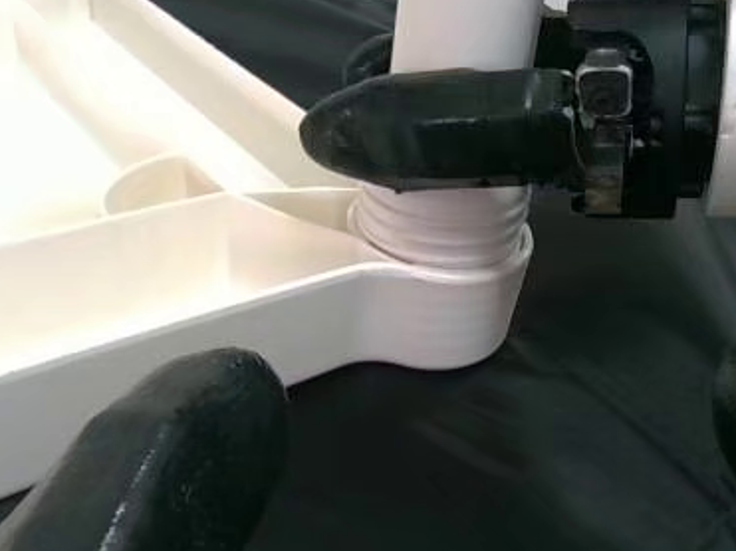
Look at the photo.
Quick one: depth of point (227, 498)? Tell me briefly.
Maybe 3.2 inches.
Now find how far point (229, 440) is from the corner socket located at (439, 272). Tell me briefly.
Straight line: 5.8 inches.
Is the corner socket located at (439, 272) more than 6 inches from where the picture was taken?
Yes
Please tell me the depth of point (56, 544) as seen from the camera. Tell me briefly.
Roughly 2.4 inches from the viewpoint.
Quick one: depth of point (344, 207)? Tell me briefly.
The depth is 9.5 inches.
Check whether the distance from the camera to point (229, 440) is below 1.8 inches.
No
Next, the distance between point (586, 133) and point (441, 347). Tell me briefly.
Close to 3.4 inches.
